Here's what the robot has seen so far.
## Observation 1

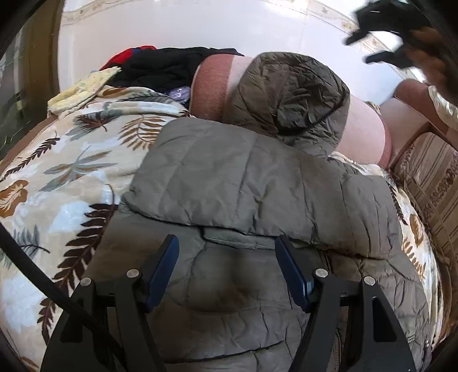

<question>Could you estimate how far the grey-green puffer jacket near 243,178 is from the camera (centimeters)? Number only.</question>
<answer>18.3</answer>
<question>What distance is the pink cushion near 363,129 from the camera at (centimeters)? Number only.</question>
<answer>44.9</answer>
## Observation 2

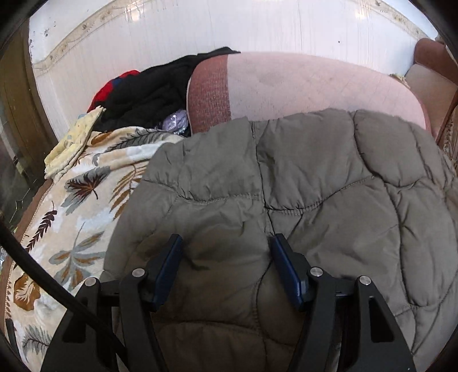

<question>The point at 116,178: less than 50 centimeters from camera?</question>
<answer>Yes</answer>
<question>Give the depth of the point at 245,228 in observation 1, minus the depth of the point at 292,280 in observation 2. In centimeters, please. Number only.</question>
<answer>9.2</answer>
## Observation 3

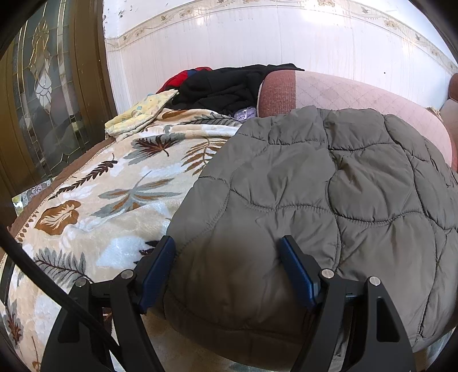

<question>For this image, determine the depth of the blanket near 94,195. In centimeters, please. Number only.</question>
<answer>28.9</answer>
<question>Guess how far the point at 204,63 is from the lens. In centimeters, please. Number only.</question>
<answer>61.6</answer>
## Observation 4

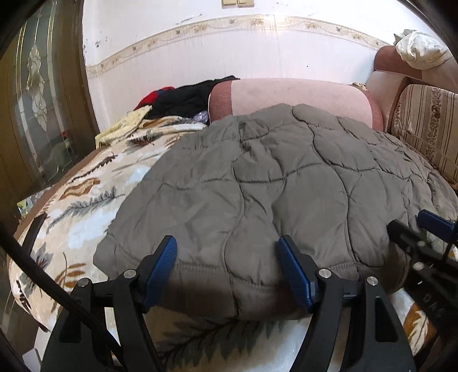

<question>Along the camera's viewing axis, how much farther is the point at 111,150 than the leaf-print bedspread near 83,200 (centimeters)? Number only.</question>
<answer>26.3</answer>
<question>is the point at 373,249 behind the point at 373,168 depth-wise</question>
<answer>No</answer>
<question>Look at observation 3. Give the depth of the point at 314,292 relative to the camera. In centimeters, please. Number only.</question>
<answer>6.1</answer>
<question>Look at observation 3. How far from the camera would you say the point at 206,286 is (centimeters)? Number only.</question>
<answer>9.3</answer>
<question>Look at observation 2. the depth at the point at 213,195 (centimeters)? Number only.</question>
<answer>13.6</answer>
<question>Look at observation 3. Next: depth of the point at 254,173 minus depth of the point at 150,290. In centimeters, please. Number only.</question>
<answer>9.6</answer>
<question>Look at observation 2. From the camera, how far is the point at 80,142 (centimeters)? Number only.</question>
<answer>37.6</answer>
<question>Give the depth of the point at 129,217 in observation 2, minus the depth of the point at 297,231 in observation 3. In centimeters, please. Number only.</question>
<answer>2.4</answer>
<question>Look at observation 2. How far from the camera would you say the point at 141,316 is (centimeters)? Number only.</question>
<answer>4.5</answer>
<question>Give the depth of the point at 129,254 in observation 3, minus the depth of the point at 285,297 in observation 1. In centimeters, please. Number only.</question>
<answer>2.1</answer>
